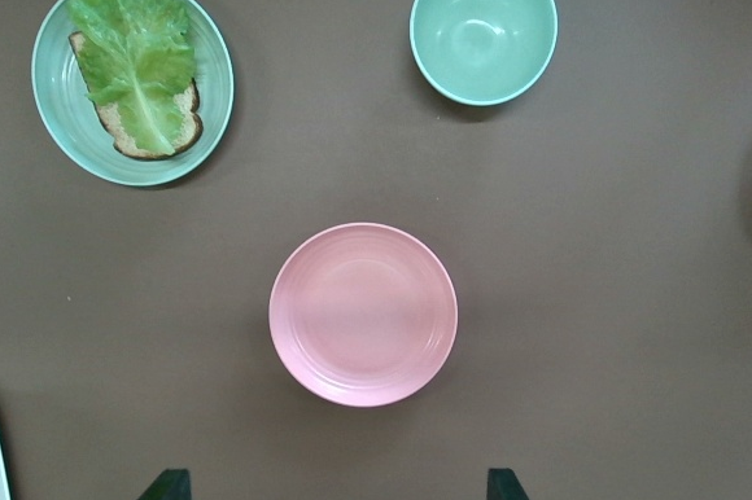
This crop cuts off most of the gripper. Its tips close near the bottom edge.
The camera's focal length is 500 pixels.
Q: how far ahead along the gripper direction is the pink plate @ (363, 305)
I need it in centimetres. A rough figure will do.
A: 39
